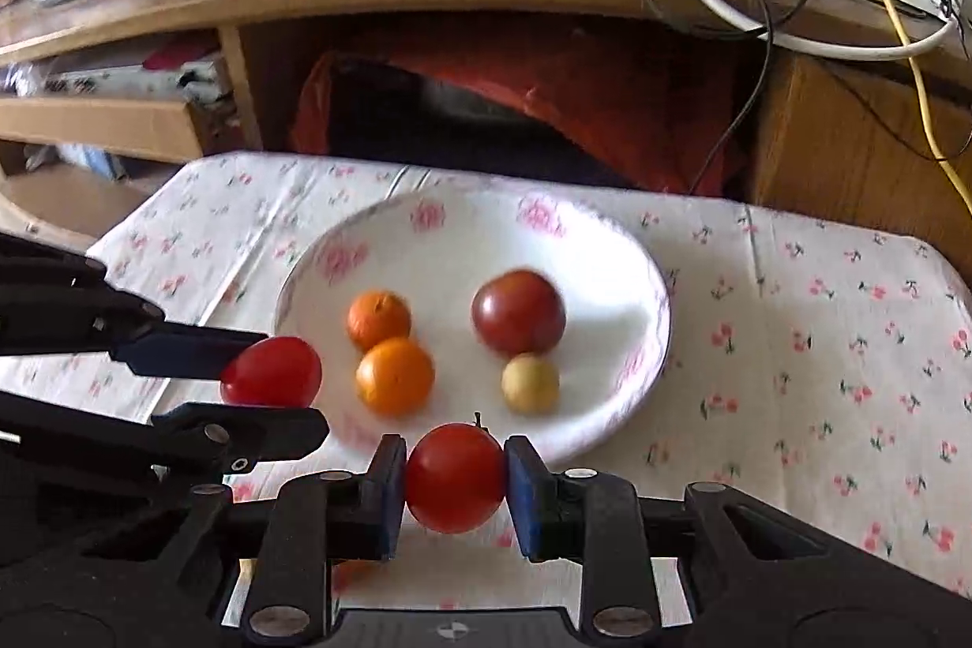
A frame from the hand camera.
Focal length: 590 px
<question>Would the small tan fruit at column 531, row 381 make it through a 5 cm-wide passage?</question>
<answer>Yes.</answer>
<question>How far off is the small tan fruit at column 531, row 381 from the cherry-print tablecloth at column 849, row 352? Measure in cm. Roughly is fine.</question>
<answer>17 cm.</answer>
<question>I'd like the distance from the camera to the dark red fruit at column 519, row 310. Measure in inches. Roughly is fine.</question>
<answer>10 in.</answer>
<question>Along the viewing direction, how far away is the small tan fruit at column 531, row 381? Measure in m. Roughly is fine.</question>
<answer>0.23 m.</answer>
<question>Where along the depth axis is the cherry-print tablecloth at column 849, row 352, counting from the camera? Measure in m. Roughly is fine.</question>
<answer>0.25 m.</answer>
